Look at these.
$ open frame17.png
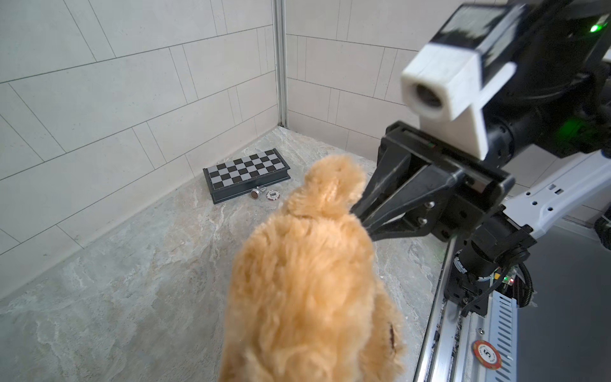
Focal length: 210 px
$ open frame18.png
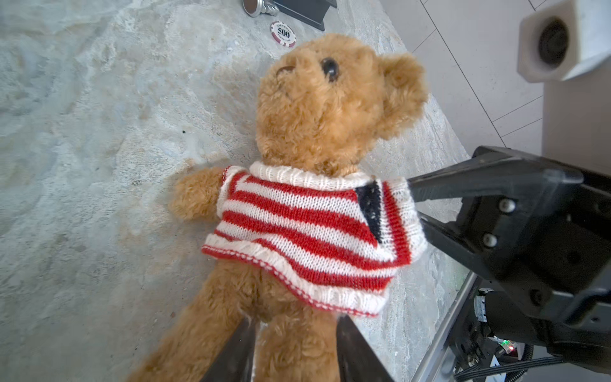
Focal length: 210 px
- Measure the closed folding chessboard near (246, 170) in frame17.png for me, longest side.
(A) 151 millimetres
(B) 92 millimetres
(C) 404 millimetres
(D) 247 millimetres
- (D)
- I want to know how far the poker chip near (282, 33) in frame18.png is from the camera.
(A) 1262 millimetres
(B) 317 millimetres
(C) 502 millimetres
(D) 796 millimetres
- (B)
